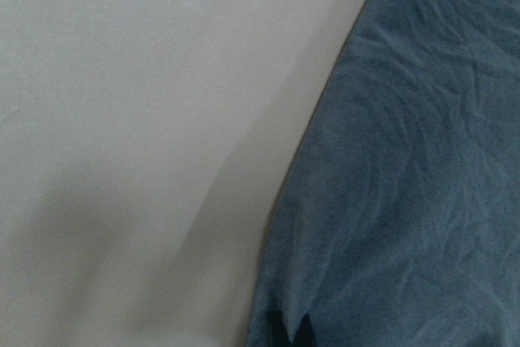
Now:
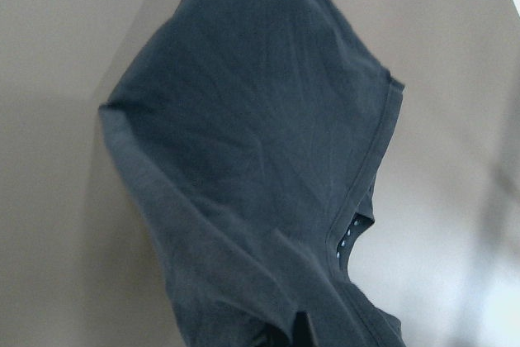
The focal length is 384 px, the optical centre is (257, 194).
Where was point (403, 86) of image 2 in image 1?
out of view
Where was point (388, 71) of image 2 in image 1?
out of view
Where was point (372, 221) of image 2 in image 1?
out of view
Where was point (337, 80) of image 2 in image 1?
out of view
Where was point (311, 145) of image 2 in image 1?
out of view
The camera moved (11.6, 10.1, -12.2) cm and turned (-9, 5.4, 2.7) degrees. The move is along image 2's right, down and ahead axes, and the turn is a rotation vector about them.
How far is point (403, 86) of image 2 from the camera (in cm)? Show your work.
In image 1: out of view, so can't triangulate
Estimated depth ≈ 48.3 cm
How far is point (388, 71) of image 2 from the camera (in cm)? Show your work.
In image 1: out of view, so can't triangulate
Estimated depth ≈ 46.6 cm
